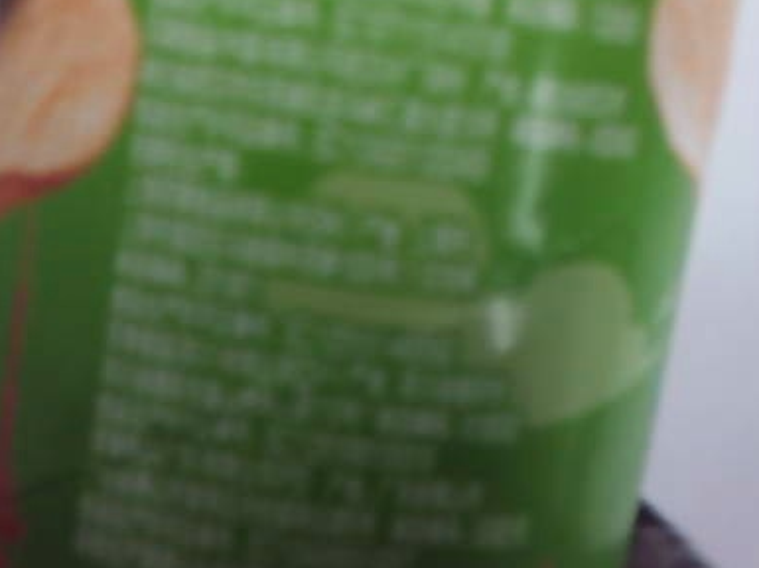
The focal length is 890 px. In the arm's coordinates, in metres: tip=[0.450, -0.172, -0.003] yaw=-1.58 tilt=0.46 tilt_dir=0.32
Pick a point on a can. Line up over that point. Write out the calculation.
Can: at (353, 62)
Going straight down, the gripper lands at: (333, 414)
Error right in the picture ≈ 0.013 m
Error up in the picture ≈ 0.047 m
Picture right, in the arm's axes = (cos(yaw), sin(yaw)) = (cos(-1.58), sin(-1.58)) = (-0.009, -1.000)
Picture up, in the arm's axes = (-sin(yaw), cos(yaw)) = (1.000, -0.009)
Move = error right × picture right + error up × picture up = 0.013 × (-0.009, -1.000) + 0.047 × (1.000, -0.009) = (0.047, -0.013) m
New position = tip + move = (0.450, -0.172) + (0.047, -0.013) = (0.497, -0.185) m
Distance to move = √(0.047² + (-0.013)²) = 0.049 m
Lined up before moving (within 0.02 m)? 0.049 ≥ 0.02, so no
